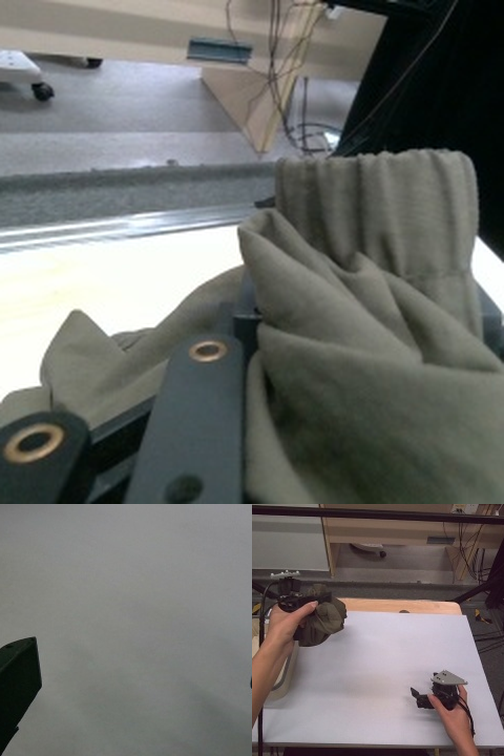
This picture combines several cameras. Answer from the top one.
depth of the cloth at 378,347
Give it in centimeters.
7.4 centimeters
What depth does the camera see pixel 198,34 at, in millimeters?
1368 millimeters
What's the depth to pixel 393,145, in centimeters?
151.3 centimeters
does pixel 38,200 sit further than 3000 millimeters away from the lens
no
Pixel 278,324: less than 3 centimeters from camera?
no
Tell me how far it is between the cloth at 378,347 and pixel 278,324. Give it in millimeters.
19 millimeters
